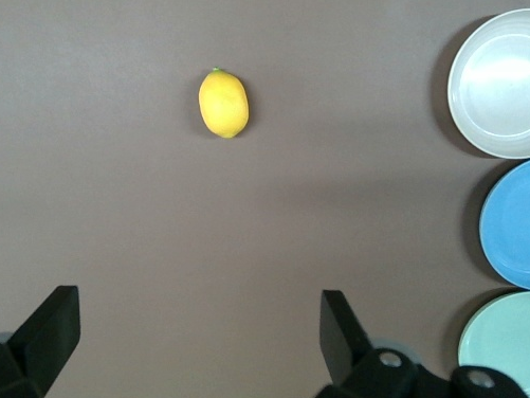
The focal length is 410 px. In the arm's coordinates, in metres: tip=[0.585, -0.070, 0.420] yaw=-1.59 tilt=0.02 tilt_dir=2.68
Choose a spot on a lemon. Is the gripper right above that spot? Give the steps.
Lemon: pixel (224, 105)
Where the gripper would land: (222, 165)
Error right in the picture: about 0.006 m
Error up in the picture: about 0.085 m
Picture right, in the arm's axes = (cos(yaw), sin(yaw)) = (cos(-1.59), sin(-1.59)) = (-0.019, -1.000)
Picture up, in the arm's axes = (-sin(yaw), cos(yaw)) = (1.000, -0.019)
Move = error right * picture right + error up * picture up = 0.006 * (-0.019, -1.000) + 0.085 * (1.000, -0.019) = (0.085, -0.008) m
New position = tip + move = (0.585, -0.070) + (0.085, -0.008) = (0.670, -0.078) m
Distance to move = sqrt(0.085^2 + (-0.008)^2) = 0.085 m
Lined up (within 0.02 m)? 0.085 >= 0.02, so no
